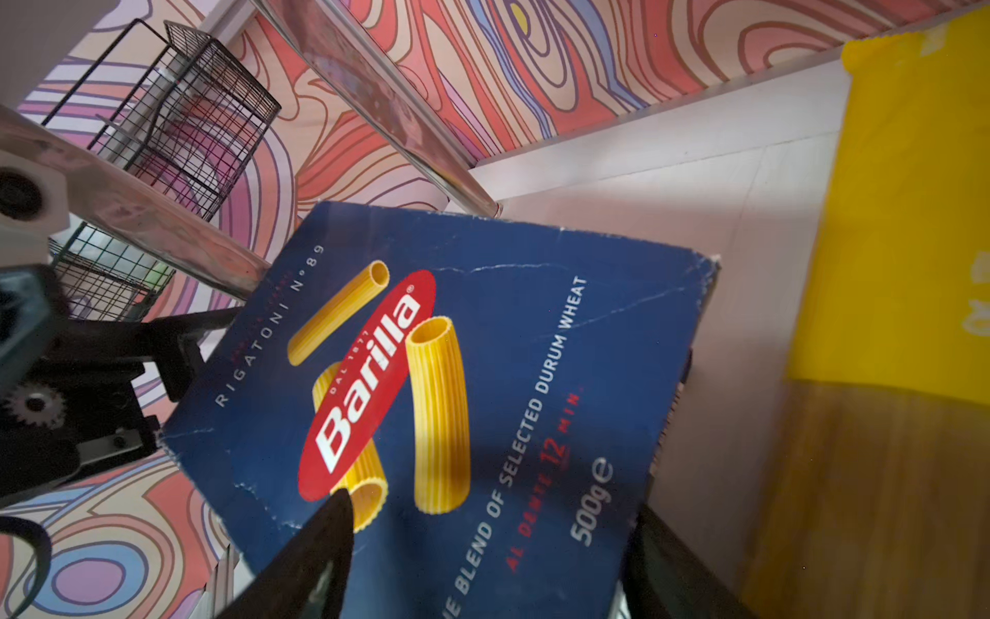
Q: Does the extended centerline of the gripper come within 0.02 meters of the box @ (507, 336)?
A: no
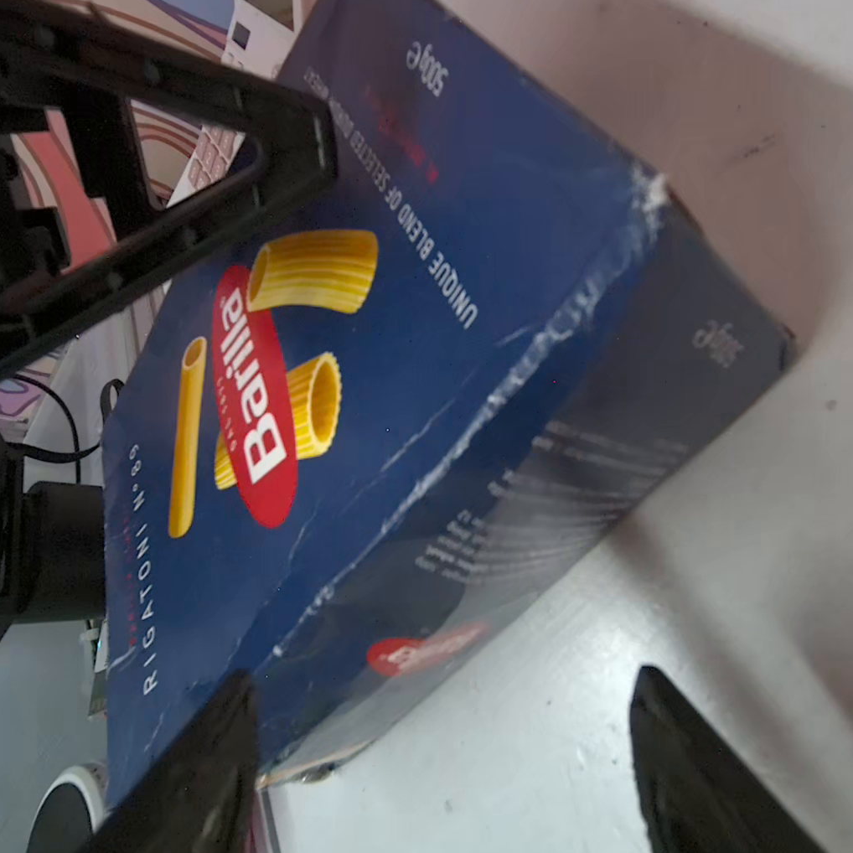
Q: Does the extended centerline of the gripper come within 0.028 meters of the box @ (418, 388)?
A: no
